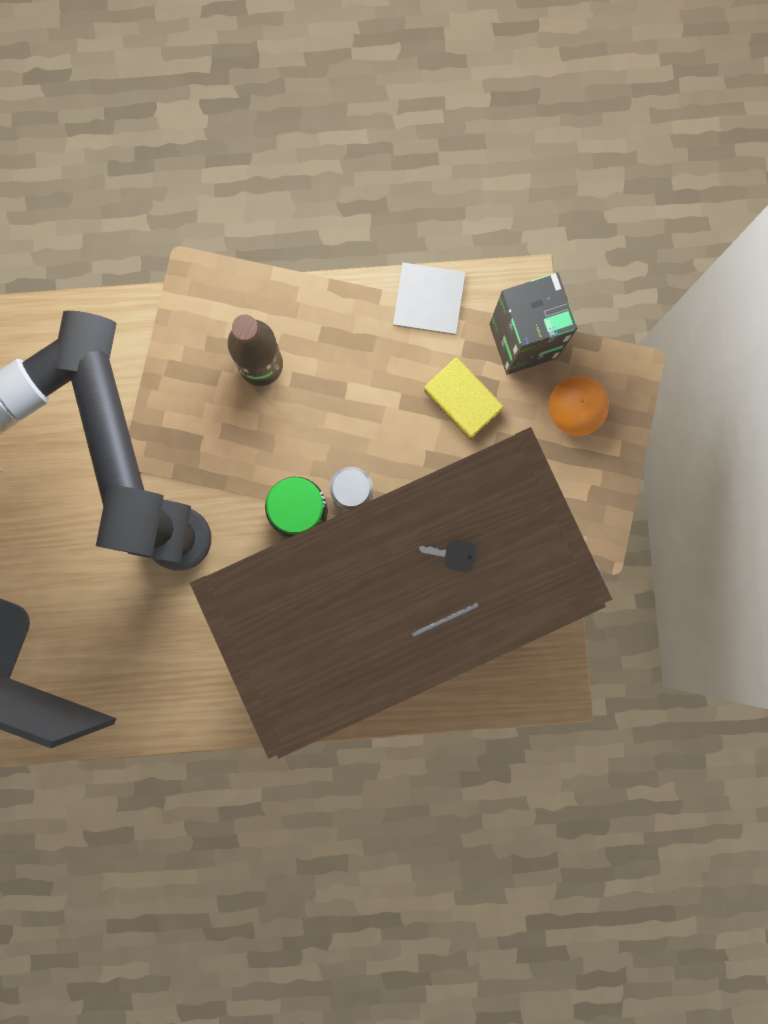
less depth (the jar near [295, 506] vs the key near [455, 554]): The key
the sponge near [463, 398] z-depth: 6 ft
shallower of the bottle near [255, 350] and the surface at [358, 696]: The surface at [358, 696]
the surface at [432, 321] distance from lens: 6 ft
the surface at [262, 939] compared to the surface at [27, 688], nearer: The surface at [27, 688]
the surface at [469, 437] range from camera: 6 ft
